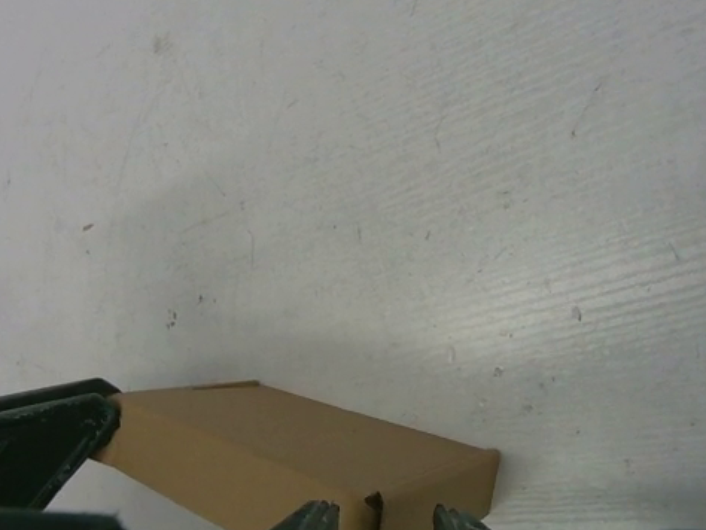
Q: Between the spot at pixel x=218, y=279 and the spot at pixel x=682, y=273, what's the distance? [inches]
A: 8.7 inches
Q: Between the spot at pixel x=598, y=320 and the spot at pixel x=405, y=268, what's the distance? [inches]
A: 3.2 inches
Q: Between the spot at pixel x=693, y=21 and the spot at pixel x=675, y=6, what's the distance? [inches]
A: 0.3 inches
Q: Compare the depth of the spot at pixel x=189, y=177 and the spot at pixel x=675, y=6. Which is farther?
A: the spot at pixel x=189, y=177
